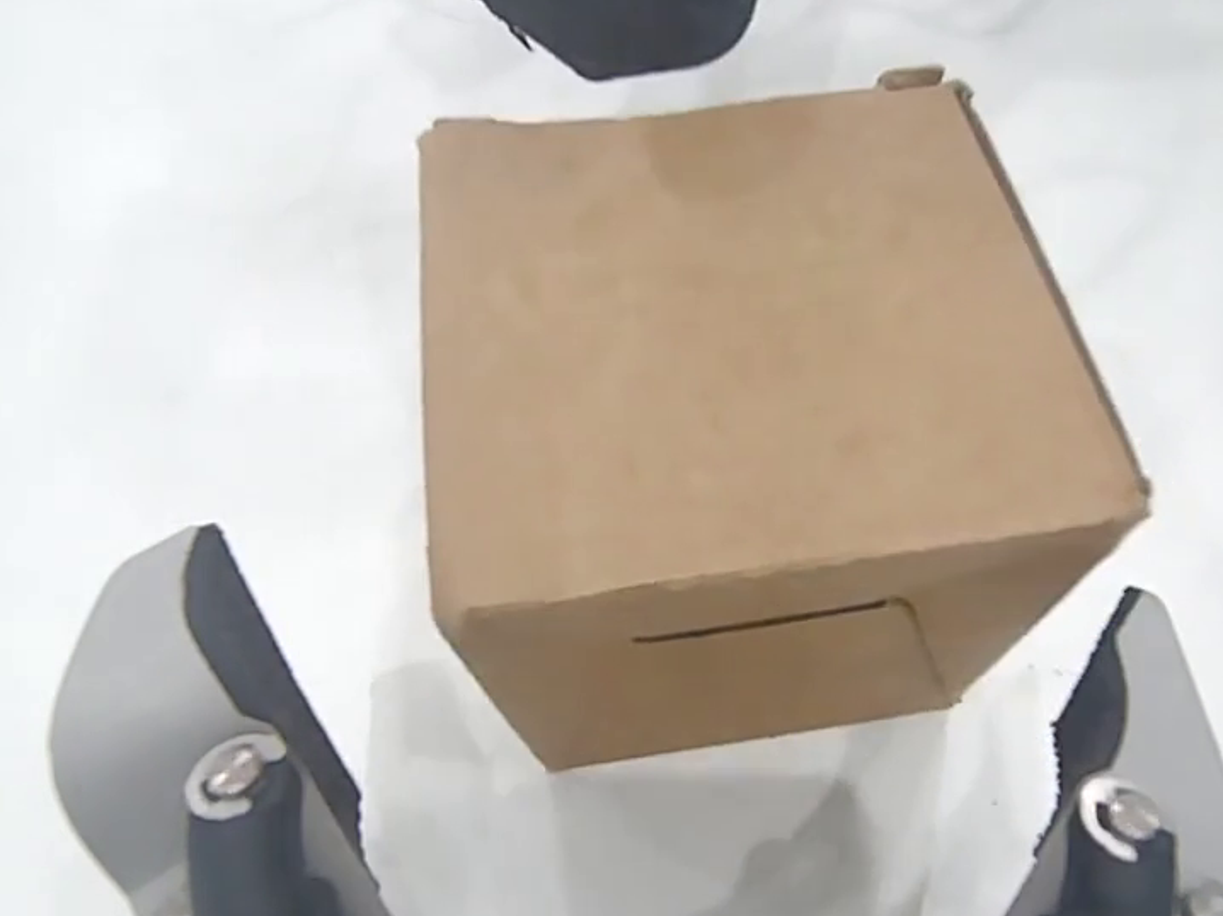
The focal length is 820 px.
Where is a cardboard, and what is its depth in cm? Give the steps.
Location: (777, 436)
Edges: (427, 453), (1099, 380)
Size in pixels = sqrt((1099 - 427)^2 + (453 - 380)^2) = 676 px
Actual size ≈ 7.8 cm
Distance = focal length * actual size / size in pixels = 820 * 7.8 / 676 = 9.5 cm
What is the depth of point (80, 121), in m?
0.25
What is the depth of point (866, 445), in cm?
8.9
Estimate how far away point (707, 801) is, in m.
0.15
